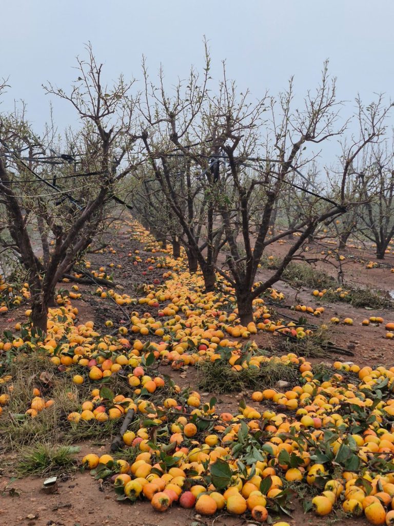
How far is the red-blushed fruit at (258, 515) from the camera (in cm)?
245.1
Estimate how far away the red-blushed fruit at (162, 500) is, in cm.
252.1
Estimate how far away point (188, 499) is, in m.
2.584
